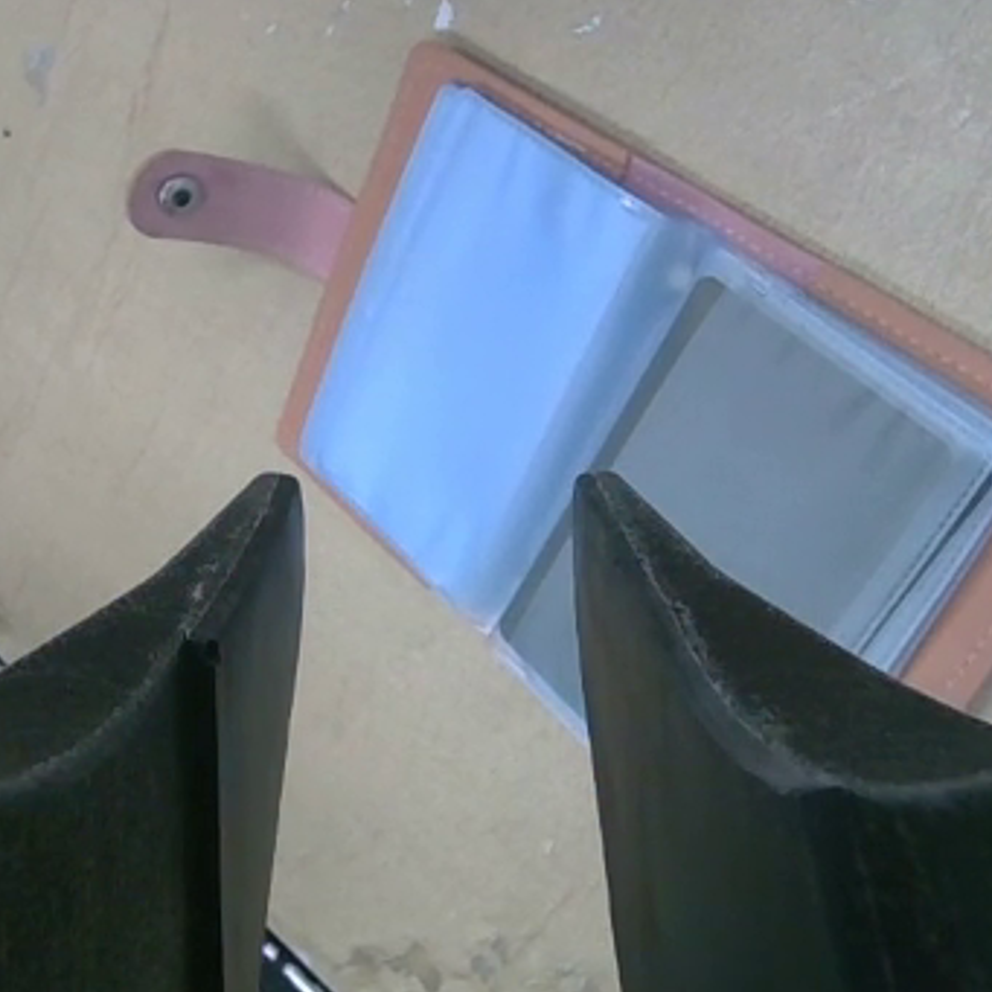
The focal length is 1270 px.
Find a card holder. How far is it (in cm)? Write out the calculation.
Pixel: (574, 324)
Endpoints: (464, 612), (709, 195)
Apparent size = √((709 − 464)² + (612 − 195)²) = 484 px
Physical size ≈ 9.9 cm
Depth = focal length × physical size ÷ apparent size = 1270 × 9.9 ÷ 484 = 26.0 cm
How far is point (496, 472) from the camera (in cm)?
25.6
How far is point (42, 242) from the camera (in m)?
0.369
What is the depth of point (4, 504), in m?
0.393
